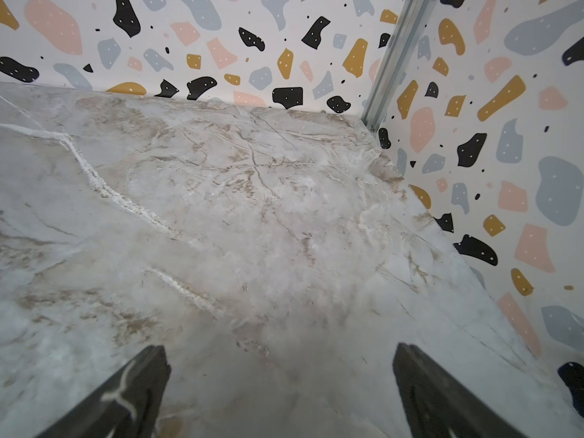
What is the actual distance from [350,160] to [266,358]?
10.16 inches

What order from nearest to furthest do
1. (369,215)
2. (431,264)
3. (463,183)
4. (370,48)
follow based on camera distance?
(431,264) → (369,215) → (463,183) → (370,48)

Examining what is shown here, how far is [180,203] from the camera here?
23.0 centimetres

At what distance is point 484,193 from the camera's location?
0.302 metres

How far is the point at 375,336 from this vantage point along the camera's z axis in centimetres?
18.5

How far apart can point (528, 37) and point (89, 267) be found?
0.450 meters

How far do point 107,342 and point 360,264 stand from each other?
0.195m

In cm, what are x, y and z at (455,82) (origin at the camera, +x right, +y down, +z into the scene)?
(21.8, -17.0, 33.5)

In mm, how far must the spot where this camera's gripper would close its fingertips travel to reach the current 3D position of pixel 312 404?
77

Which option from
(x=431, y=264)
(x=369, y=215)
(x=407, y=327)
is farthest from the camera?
(x=369, y=215)

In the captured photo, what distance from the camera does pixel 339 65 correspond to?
41.3 cm

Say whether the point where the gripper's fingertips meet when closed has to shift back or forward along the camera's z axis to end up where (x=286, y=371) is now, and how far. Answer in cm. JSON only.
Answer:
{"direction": "forward", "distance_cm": 6.2}

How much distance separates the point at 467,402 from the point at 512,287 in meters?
0.285

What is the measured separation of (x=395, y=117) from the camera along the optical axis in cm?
44.0

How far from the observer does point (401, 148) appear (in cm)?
42.7

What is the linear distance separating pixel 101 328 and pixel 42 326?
0.033 m

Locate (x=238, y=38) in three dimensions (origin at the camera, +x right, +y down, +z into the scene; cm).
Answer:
(-8.0, -24.9, 35.9)

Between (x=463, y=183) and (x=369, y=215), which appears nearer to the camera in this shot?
(x=369, y=215)

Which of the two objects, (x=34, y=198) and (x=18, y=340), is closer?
(x=18, y=340)

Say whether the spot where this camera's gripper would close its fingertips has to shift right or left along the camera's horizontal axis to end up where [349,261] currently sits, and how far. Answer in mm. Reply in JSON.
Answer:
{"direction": "right", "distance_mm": 55}

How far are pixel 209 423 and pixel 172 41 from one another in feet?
1.386

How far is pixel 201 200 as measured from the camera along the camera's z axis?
237 mm

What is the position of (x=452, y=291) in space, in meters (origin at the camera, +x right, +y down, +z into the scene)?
(0.145, 0.061, 0.228)

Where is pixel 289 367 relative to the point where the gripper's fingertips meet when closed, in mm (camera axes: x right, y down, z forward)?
(1, 39, 64)

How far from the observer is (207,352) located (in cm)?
15.5

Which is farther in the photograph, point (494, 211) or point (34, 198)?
point (494, 211)

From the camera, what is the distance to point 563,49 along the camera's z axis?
0.776 ft
